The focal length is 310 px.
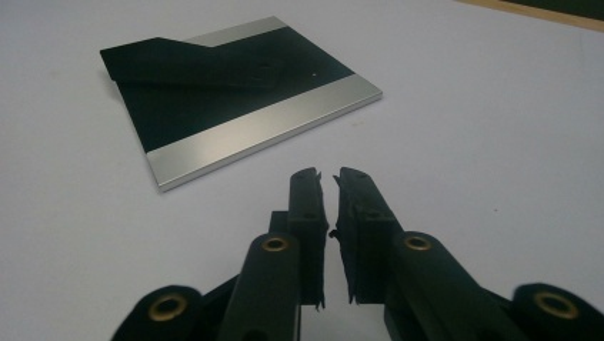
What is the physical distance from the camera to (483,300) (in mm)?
52

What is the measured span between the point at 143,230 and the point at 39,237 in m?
0.05

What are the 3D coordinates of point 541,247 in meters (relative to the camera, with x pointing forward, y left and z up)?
(0.143, -0.112, -0.036)

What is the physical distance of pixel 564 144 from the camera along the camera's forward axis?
189mm

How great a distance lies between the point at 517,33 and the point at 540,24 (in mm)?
35

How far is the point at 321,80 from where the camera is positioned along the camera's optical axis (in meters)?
0.23

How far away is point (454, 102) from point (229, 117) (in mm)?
157

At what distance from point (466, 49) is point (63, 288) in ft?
1.06

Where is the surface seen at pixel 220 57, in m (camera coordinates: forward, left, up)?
(0.242, 0.064, 0.088)

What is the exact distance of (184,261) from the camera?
141 millimetres

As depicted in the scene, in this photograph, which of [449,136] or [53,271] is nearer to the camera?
[53,271]

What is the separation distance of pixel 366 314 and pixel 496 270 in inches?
2.46

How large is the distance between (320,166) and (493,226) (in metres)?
0.09

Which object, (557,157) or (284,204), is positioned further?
(557,157)

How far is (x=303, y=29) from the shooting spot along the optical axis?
296 mm

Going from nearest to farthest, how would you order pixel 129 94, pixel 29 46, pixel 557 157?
pixel 557 157 < pixel 129 94 < pixel 29 46

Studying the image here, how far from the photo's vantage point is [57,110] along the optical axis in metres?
0.22

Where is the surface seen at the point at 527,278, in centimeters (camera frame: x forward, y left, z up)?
(13.4, -9.8, -4.7)

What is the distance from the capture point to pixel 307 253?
0.07 metres

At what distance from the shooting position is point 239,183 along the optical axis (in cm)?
17.2

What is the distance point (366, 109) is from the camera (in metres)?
0.21

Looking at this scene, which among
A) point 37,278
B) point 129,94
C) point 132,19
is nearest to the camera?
point 37,278

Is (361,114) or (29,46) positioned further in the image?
(29,46)
